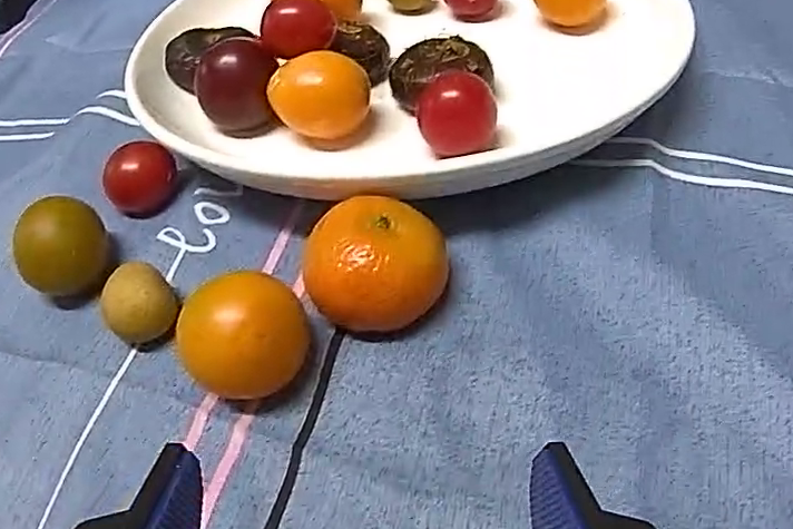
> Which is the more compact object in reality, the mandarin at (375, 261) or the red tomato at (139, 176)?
red tomato
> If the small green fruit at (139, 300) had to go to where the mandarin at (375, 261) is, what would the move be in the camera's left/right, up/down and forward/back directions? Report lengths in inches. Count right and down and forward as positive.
(+3.0, -0.5, -0.8)
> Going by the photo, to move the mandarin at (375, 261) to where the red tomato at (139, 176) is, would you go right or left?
left
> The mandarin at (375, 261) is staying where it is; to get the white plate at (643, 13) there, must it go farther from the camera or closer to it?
closer
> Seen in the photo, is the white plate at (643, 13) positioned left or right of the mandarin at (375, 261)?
right
